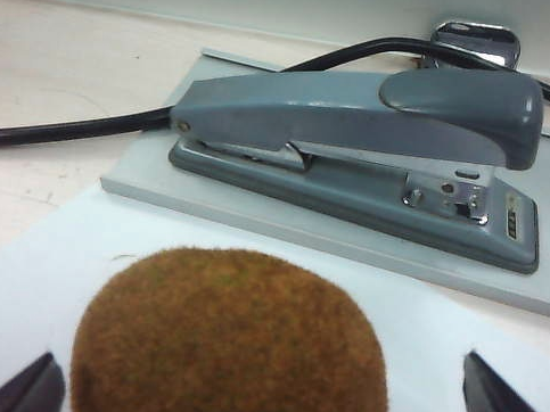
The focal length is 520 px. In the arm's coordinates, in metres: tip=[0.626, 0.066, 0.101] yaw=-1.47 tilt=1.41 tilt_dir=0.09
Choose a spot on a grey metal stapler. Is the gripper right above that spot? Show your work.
Grey metal stapler: at (395, 154)
Going straight down, the gripper lands at: (261, 359)
Gap right in the picture ≈ 0.036 m
Gap up in the picture ≈ 0.078 m
Picture right, in the arm's axes = (cos(yaw), sin(yaw)) = (cos(-1.47), sin(-1.47)) = (0.101, -0.995)
Picture up, in the arm's axes = (-sin(yaw), cos(yaw)) = (0.995, 0.101)
Move = gap right × picture right + gap up × picture up = 0.036 × (0.101, -0.995) + 0.078 × (0.995, 0.101) = (0.081, -0.028) m
Goal = tip + move = (0.626, 0.066) + (0.081, -0.028) = (0.707, 0.038) m
Length of the move = √(0.081² + (-0.028)²) = 0.086 m
Lined up (within 0.02 m)? 0.086 ≥ 0.02, so no
